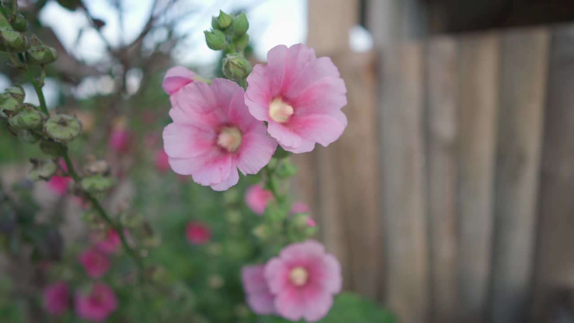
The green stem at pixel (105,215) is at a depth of 379 mm.
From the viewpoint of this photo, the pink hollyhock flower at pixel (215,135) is 343 mm away.
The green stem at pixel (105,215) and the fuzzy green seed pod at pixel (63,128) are 90 mm apart.
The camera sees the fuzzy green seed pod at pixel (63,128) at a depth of 318 mm.
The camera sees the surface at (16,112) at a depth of 310 mm.
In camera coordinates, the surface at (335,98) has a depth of 337 mm.
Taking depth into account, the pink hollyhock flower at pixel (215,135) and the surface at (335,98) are 92 mm apart.
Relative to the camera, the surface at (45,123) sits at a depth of 316 mm.
